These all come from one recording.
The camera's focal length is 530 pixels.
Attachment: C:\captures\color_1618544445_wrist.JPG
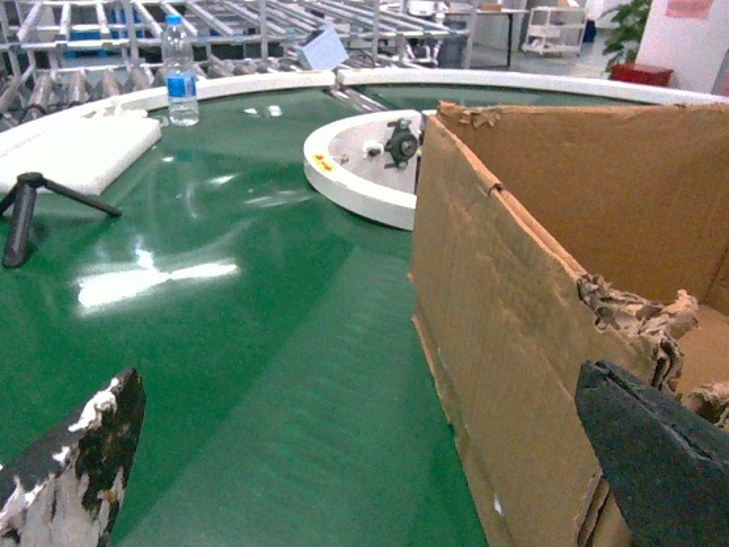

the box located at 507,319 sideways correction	Right by 8.4 cm
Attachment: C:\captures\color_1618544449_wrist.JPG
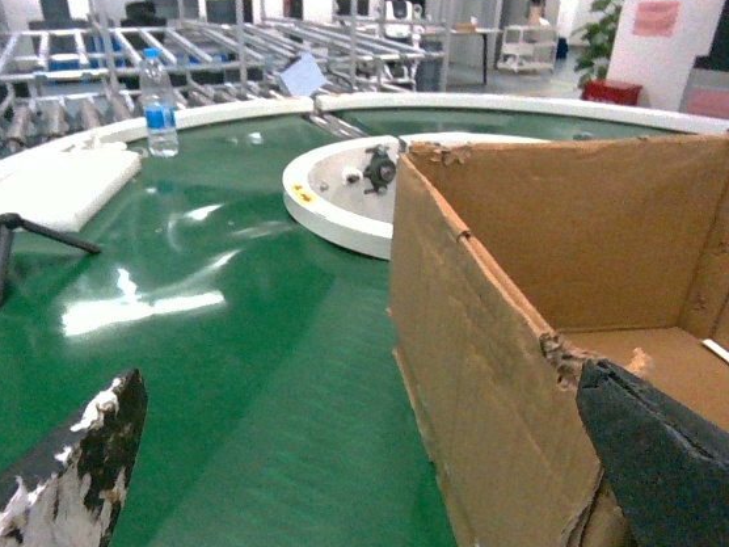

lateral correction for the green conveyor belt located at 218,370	Left
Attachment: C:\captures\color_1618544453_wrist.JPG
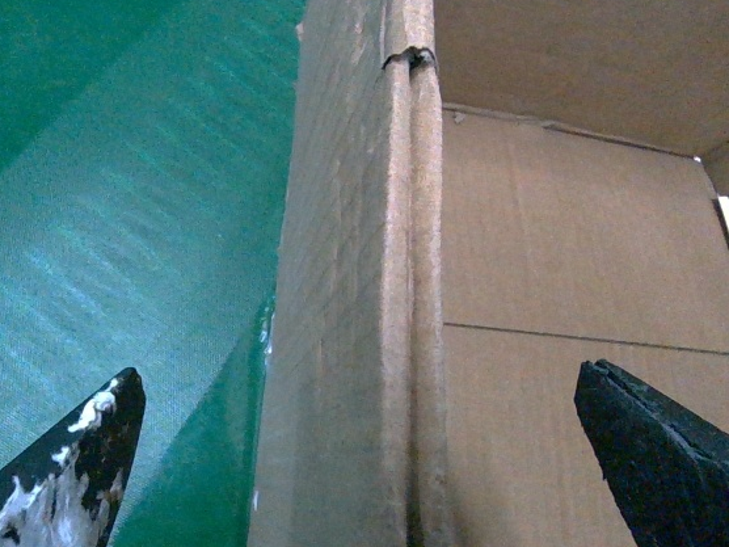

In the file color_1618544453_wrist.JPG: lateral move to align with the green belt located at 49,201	Left by 14.8 cm
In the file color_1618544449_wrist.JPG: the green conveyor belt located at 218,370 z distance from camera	50.7 cm
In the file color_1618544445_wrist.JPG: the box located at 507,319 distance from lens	26.1 cm
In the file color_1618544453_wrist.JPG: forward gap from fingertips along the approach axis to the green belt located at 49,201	17.7 cm
